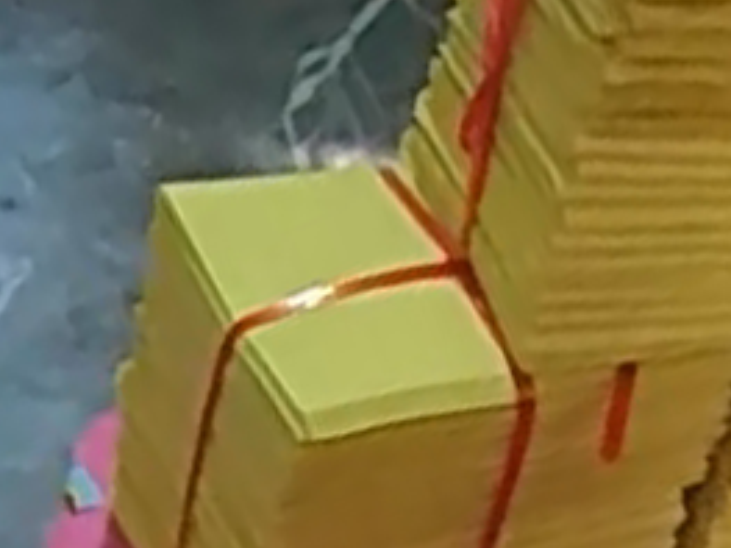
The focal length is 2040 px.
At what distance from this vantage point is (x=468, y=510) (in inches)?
25.39

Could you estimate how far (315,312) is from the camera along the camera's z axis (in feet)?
2.098

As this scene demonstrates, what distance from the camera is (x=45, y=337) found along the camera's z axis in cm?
202.1

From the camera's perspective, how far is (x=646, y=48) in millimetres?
572

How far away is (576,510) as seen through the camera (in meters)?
0.678

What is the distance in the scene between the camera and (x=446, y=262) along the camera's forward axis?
2.162 feet

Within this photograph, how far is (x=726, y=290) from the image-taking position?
0.628m

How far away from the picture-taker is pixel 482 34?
0.648m

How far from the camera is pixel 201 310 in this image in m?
0.687

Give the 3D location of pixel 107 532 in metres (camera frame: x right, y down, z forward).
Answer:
(-0.095, 0.095, 0.750)

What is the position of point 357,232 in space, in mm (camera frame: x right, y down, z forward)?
(-3, -14, 692)

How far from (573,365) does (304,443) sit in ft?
0.295

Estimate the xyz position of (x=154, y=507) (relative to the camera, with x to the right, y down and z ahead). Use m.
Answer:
(-0.077, 0.085, 0.743)
